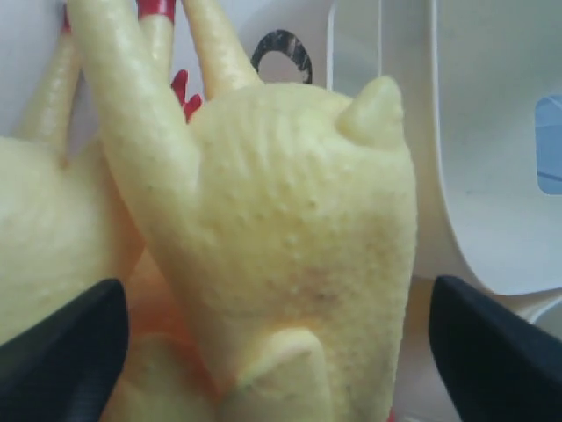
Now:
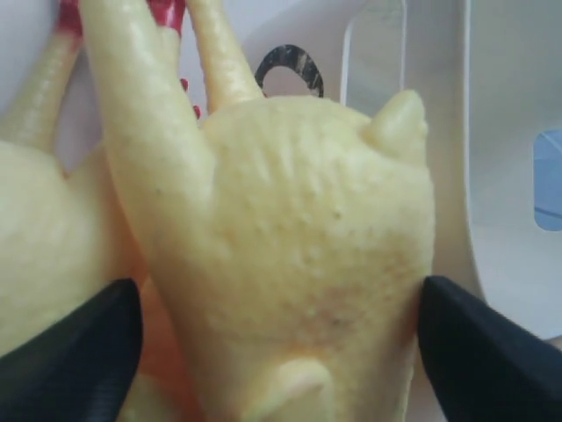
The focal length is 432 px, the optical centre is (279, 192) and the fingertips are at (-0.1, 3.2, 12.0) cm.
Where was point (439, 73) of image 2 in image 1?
[412, 52]
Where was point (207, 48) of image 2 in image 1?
[200, 33]
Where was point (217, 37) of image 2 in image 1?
[209, 21]
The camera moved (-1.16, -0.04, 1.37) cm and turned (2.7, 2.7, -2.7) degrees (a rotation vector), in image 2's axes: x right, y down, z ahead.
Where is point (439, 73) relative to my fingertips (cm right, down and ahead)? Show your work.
In image 1: (412, 52)
Lens distortion: small
With the camera's turn undone = (412, 52) rotated by (-2.7, -2.7, 2.7) degrees = (394, 82)
Parallax in x = 394 - 439 = -45 px
Pixels from centre = 394 - 279 = 115 px
Depth = (focal length * move right - pixels from centre * move ahead) / parallax = (432 * (-1.16) - 115 * 1.37) / (-45) = (-501.12 - 157.55) / (-45) = -658.67 / (-45) = 14.6 cm
Right of the camera = (x - centre x) * depth / focal length = (439 - 279) * 14.6 / 432 = 5.4 cm
Down from the camera = (y - centre y) * depth / focal length = (73 - 192) * 14.6 / 432 = -4.0 cm
Offset = (right, down, depth) - fingertips = (5.4, -4.0, 14.6) - (-0.1, 3.2, 12.0) = (5.5, -7.2, 2.6) cm
Would closing now pinch that exact spot? no
